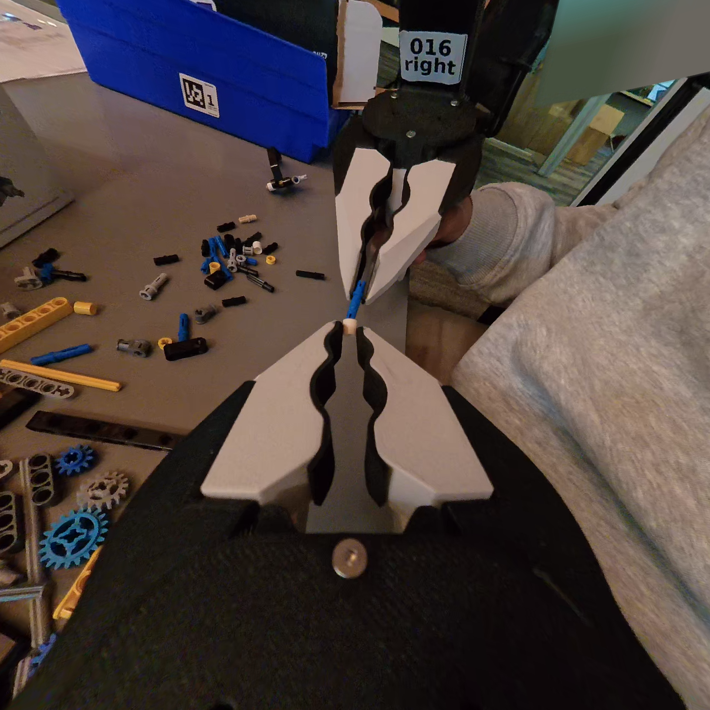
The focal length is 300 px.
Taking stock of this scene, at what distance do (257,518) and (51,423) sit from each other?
0.476ft

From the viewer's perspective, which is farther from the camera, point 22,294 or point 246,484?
point 22,294

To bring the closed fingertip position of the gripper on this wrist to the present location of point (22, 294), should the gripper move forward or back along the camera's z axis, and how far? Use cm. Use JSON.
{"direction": "forward", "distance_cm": 2.6}

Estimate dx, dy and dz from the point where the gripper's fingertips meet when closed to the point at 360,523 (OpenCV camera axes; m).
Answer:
(0.003, 0.103, 0.004)

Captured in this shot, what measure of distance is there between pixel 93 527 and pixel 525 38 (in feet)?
8.171

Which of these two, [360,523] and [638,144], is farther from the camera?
[638,144]

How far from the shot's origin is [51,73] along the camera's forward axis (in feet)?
1.091

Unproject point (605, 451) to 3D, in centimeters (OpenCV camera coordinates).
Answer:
(11.9, 4.6, 14.2)

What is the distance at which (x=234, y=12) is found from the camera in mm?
315

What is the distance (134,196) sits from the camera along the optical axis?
0.840 feet

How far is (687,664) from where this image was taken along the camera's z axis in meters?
0.121

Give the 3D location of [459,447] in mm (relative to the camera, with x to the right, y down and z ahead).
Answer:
(26, 23, 75)

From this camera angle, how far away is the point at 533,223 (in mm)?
261

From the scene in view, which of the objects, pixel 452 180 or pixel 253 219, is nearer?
pixel 452 180

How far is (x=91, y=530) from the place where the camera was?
0.401 feet

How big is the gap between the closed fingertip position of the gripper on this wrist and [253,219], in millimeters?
190

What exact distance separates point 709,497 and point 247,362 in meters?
0.231

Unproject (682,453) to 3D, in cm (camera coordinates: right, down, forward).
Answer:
(14.5, 4.4, 13.2)

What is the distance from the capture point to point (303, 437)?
7.6cm

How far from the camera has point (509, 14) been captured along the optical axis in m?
1.620

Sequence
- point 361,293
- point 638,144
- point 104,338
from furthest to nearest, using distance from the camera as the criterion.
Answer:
point 638,144 > point 104,338 > point 361,293

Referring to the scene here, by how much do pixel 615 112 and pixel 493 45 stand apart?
2907 millimetres

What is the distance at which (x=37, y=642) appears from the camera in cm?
10.3

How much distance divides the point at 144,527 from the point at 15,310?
0.193m

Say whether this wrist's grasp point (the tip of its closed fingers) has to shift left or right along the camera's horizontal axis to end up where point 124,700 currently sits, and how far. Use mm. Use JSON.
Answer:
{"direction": "left", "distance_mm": 29}

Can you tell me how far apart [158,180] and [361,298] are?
0.257 m

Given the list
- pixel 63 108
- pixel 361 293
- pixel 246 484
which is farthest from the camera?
pixel 63 108
